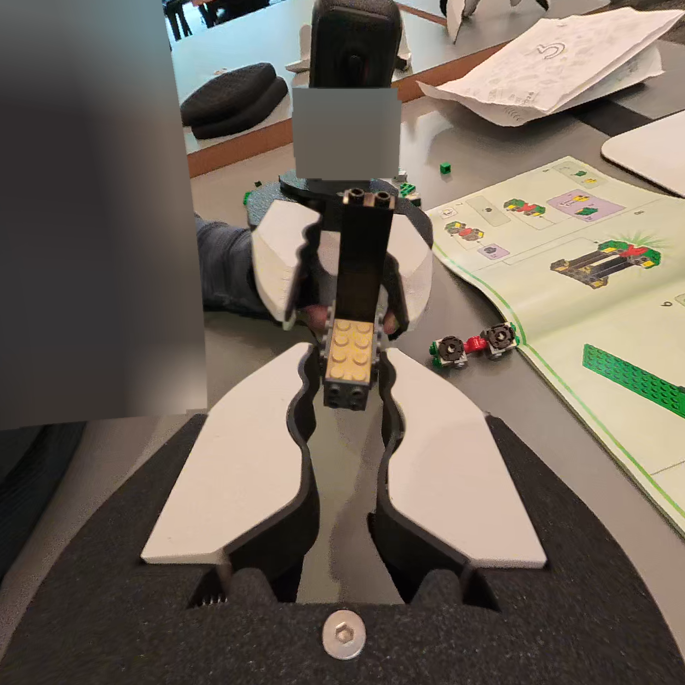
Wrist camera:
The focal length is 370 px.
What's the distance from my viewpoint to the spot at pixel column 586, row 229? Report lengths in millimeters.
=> around 299 mm
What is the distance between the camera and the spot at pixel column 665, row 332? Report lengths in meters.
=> around 0.228 m
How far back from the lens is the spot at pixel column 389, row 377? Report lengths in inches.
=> around 4.3 in
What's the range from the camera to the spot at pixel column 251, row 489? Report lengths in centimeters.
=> around 7.1 cm
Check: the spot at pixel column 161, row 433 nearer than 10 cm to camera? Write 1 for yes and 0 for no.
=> 0
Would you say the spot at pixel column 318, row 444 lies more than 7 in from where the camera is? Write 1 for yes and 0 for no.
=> 1
